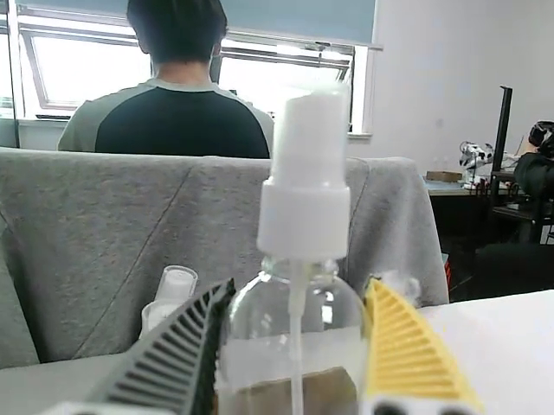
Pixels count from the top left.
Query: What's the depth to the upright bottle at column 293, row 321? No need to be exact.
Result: 10 centimetres.
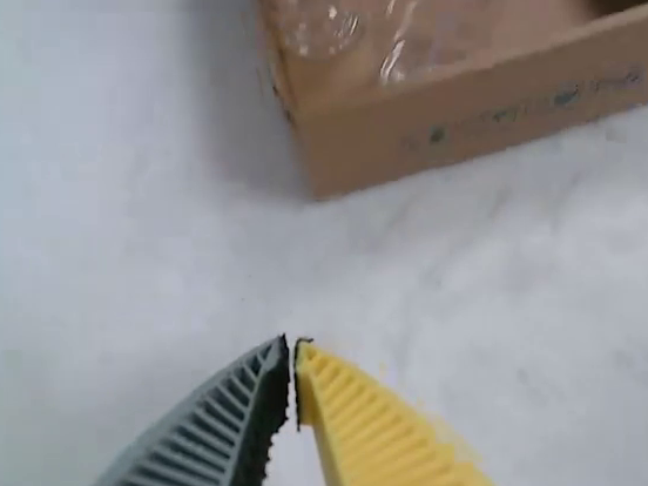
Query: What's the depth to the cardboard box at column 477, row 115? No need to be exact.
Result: 18 centimetres.
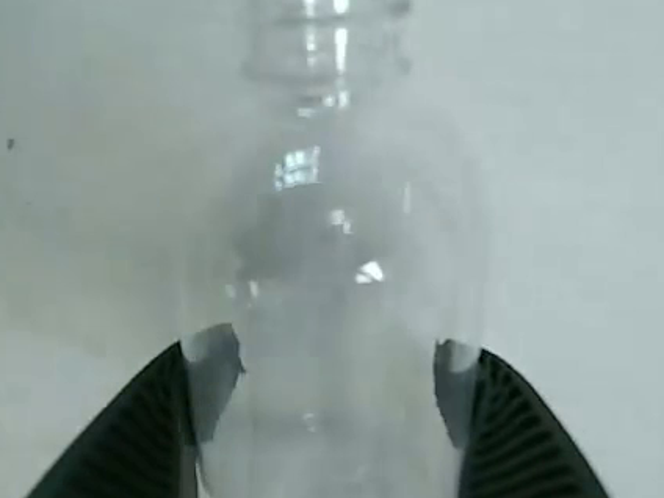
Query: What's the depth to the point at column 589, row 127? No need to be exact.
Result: 13 centimetres.
